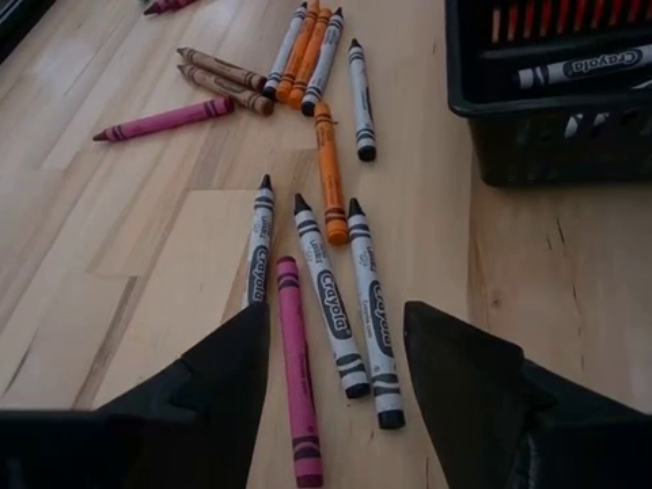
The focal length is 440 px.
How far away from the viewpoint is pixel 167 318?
182 mm

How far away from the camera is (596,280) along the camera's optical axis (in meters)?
0.15

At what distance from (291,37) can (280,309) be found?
0.18 metres

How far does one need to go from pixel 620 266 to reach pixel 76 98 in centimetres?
33.4

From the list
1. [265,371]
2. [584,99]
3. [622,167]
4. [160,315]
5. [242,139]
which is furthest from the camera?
[242,139]

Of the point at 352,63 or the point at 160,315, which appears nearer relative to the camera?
the point at 160,315

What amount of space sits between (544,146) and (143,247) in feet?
0.57

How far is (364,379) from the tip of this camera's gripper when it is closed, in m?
0.04

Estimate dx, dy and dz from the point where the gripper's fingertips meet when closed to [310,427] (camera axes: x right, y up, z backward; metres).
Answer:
(-0.010, -0.039, -0.031)

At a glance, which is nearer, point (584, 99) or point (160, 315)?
point (584, 99)

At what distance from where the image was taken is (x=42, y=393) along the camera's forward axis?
0.17m

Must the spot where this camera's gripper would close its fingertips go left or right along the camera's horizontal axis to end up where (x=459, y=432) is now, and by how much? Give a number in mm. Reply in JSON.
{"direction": "right", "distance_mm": 19}

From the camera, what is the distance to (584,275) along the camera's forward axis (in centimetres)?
15.3

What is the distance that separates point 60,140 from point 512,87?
269mm

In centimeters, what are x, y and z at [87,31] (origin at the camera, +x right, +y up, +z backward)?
(-20.2, 18.0, -36.1)

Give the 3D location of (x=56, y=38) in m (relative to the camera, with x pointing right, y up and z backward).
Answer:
(-0.235, 0.179, -0.370)

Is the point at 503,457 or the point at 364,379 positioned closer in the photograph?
the point at 503,457

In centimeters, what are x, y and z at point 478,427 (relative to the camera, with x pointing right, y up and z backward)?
(2.5, -3.0, -7.3)

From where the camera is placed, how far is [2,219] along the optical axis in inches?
9.69

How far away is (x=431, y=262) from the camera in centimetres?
16.8

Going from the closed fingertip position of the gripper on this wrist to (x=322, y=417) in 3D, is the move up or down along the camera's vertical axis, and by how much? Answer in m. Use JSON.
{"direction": "down", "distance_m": 0.038}

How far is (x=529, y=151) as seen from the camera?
0.494 ft

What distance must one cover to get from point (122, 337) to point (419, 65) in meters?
0.20

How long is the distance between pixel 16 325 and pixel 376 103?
205 mm

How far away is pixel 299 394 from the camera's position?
147mm

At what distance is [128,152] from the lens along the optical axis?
25.3 centimetres

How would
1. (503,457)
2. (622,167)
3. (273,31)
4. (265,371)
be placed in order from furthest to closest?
(273,31) → (622,167) → (265,371) → (503,457)
